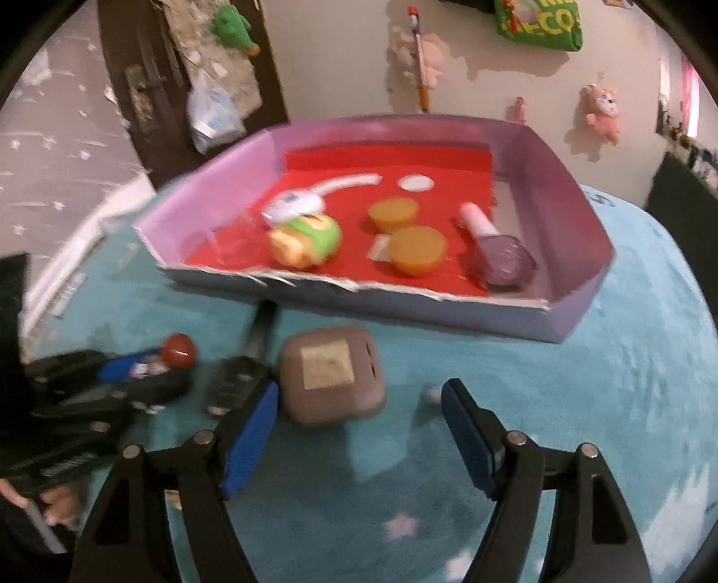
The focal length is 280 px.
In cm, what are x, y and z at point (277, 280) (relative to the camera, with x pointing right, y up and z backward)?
(-4.2, 1.5, -13.5)

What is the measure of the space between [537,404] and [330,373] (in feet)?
0.320

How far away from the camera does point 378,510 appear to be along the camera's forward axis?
9.1 cm

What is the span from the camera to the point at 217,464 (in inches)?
2.43

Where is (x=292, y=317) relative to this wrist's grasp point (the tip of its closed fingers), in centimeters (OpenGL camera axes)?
(-4.1, 3.3, -3.3)

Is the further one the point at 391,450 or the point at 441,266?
the point at 441,266

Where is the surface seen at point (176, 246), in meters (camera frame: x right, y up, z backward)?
(-0.172, 0.061, -0.213)

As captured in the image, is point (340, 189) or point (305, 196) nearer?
point (305, 196)

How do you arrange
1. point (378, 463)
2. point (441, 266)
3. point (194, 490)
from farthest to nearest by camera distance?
point (441, 266) > point (378, 463) > point (194, 490)

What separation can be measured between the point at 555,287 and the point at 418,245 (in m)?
0.092

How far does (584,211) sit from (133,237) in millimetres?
543

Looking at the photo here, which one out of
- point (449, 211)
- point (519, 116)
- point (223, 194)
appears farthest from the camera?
point (519, 116)

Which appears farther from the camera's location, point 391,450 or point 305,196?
point 305,196

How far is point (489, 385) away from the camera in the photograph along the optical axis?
4.61 inches

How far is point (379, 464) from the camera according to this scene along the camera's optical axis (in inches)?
4.09

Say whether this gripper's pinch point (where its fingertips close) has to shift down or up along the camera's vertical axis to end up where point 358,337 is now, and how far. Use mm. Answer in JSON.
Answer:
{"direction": "up", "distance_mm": 25}

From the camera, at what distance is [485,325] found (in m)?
0.125

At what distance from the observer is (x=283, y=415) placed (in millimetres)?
124

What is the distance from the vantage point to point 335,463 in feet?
0.350

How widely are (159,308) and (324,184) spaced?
0.206m

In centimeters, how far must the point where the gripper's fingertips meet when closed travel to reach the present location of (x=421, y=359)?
3.2

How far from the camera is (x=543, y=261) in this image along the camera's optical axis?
159 mm

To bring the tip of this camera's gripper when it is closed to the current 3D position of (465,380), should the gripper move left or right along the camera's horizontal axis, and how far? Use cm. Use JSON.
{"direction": "right", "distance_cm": 4.9}

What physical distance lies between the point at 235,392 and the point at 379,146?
26.9cm

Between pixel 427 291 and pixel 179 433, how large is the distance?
154mm

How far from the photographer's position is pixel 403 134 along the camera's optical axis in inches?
9.66

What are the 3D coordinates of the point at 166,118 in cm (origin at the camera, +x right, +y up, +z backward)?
(-59.0, 59.0, -52.8)
